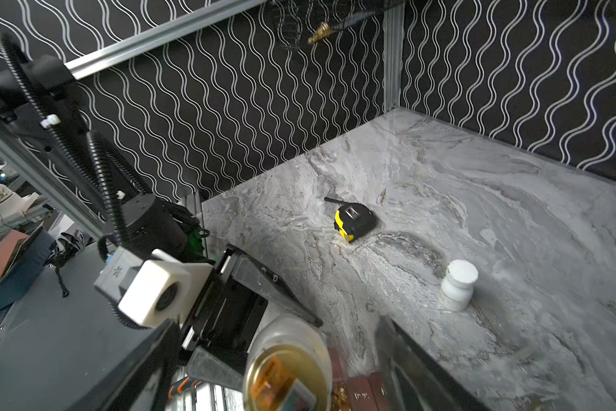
Horizontal move in the image needed to bring the yellow-black tape measure near [353, 219] to the small white bottle near [458, 285]: right.
If the small white bottle near [458, 285] were picked up and set down at the containers near [362, 391], it would have traveled across the image to the left.
Distance to the camera of the yellow-black tape measure near [353, 219], compared with the small white bottle near [458, 285]: farther.
the depth move for the yellow-black tape measure near [353, 219] to reach the containers near [362, 391], relative to the camera, is closer
